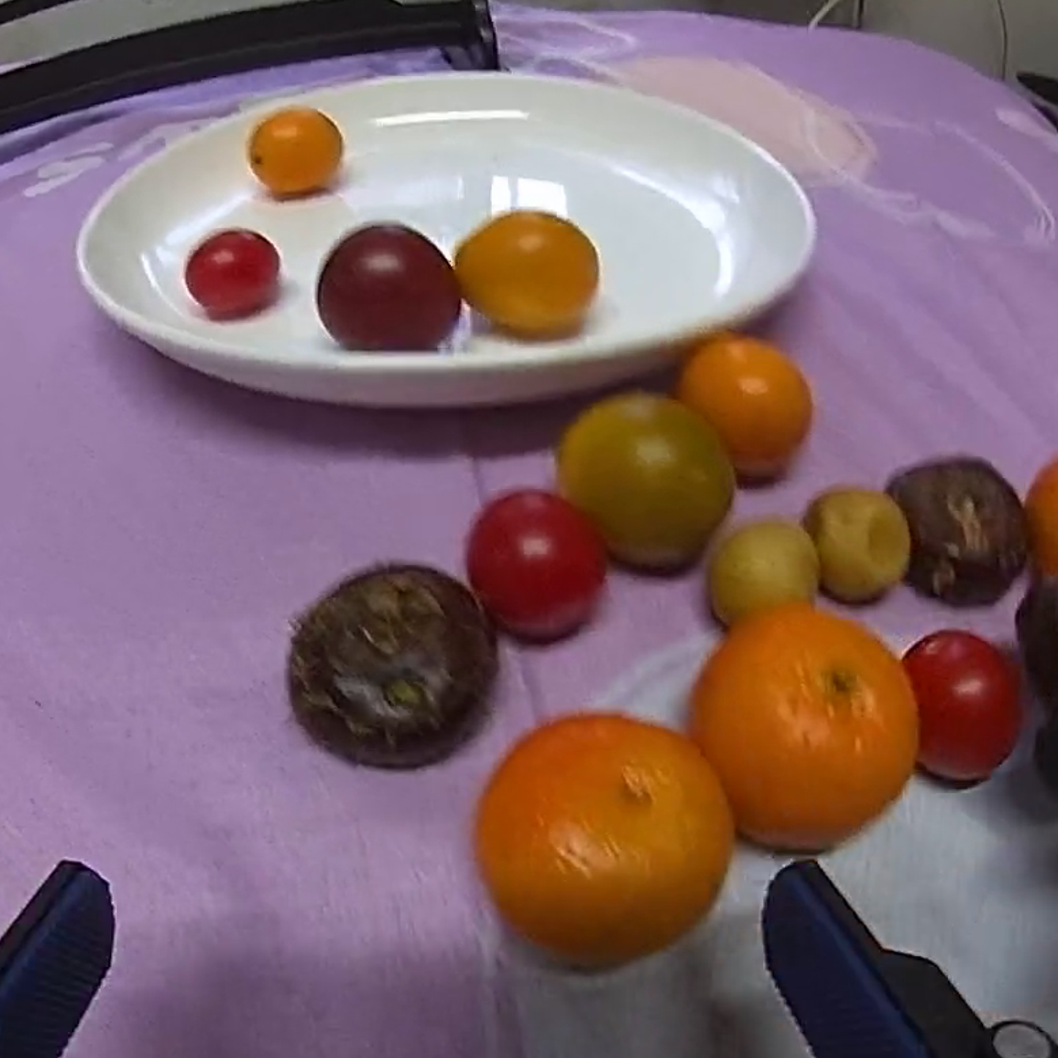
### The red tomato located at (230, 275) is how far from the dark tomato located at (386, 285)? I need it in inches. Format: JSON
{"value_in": 2.5}

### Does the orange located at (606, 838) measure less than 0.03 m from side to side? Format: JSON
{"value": false}

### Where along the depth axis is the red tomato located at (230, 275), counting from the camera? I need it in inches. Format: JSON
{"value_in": 9.2}

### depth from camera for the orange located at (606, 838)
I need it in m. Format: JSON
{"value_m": 0.123}

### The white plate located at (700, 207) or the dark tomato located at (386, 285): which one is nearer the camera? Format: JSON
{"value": "dark tomato"}

